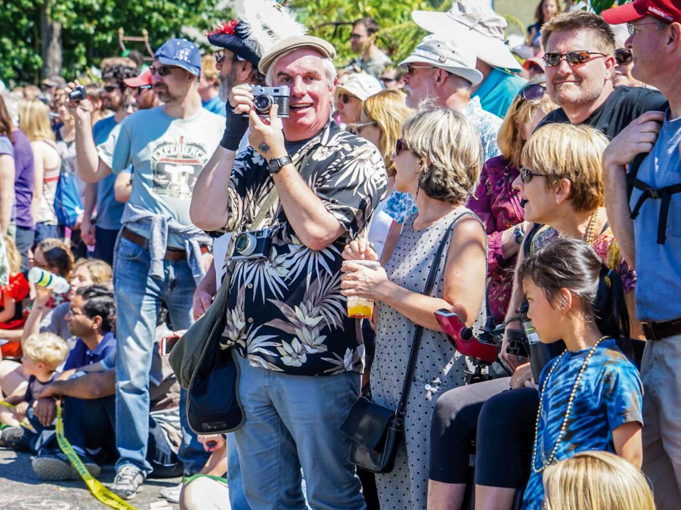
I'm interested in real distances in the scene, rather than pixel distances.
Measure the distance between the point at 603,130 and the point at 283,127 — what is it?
123cm

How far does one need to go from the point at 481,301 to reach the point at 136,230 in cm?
264

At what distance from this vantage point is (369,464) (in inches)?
140

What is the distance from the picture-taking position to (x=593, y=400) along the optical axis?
3.01 metres

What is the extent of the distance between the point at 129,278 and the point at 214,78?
10.8 feet

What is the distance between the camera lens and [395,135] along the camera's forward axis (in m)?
5.28

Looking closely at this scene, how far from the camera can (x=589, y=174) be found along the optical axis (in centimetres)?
348

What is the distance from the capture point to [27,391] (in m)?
6.97

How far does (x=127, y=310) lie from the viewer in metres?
5.79

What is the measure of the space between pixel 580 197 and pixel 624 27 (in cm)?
196

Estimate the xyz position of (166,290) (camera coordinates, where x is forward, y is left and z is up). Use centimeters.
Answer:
(585, 97, -20)

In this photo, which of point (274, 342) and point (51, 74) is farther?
point (51, 74)

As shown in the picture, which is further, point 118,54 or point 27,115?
point 118,54

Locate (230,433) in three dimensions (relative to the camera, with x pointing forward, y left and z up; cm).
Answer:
(395, 41, -67)

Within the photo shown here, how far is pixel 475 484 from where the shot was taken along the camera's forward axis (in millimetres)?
3305

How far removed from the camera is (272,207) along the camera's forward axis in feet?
12.5

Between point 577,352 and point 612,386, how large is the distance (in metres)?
0.18

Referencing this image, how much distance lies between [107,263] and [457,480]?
14.6 ft

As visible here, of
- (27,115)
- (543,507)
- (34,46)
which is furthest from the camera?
(34,46)

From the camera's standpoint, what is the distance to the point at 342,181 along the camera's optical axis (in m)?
3.70

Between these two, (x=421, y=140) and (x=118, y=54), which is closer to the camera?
(x=421, y=140)

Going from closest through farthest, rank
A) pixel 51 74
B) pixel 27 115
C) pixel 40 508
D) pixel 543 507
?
pixel 543 507 → pixel 40 508 → pixel 27 115 → pixel 51 74

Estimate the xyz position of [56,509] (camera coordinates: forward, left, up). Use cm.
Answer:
(543, 147, -132)
